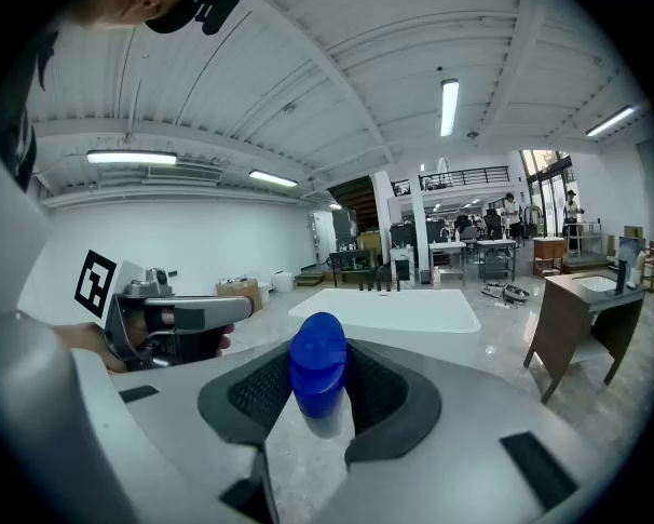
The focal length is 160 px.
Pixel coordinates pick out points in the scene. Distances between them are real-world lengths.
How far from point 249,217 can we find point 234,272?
1.42 meters

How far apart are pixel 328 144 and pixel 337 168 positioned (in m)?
1.13

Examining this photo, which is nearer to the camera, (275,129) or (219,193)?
(275,129)

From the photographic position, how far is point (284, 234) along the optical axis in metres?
4.73

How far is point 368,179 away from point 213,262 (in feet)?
13.95

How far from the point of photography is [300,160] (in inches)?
115.62

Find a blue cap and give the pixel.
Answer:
(317, 361)

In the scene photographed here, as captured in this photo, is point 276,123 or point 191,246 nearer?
point 276,123

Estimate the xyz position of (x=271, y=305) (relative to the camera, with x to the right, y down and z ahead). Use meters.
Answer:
(-1.192, 0.931, 3.325)

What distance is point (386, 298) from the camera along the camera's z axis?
4.793 ft

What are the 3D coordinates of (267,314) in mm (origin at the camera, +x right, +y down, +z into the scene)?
(-1103, 980, 2817)

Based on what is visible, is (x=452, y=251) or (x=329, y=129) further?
(x=452, y=251)

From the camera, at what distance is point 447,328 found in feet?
2.57

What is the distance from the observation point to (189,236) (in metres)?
2.55

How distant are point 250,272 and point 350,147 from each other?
3474mm

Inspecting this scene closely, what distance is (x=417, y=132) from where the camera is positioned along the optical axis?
7.250ft

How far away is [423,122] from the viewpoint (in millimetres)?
1917

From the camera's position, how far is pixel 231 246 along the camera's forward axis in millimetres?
3321
